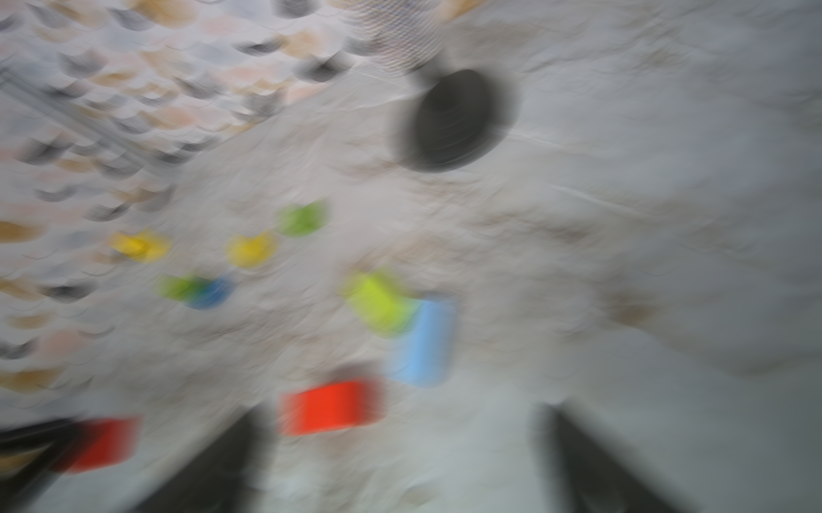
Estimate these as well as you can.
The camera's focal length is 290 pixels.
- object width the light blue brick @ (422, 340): 3.0 centimetres
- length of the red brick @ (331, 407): 6.6 centimetres
